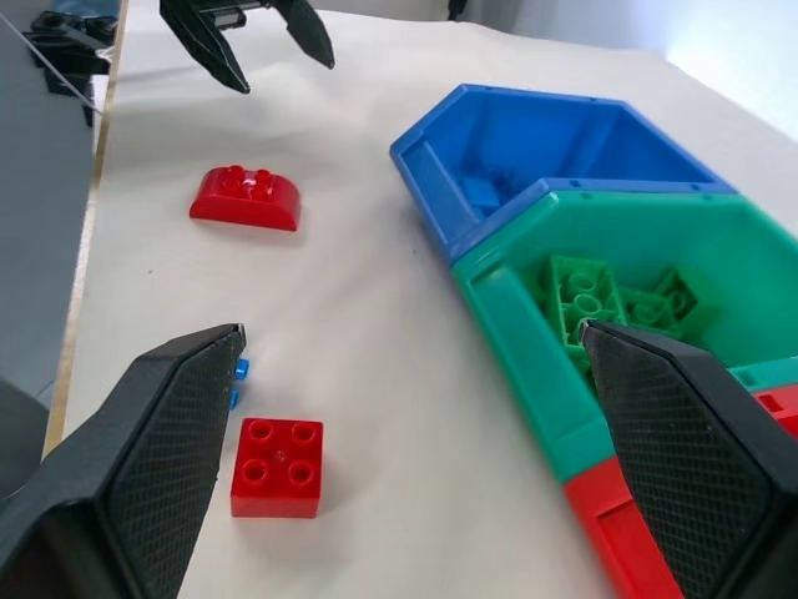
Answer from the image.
Which object, the tiny blue block at pixel (x=491, y=149) or the red block at pixel (x=278, y=461), has more distance to the camera?
the tiny blue block
How far should the jaws open to grab the red block at pixel (x=278, y=461)?
1.2 inches
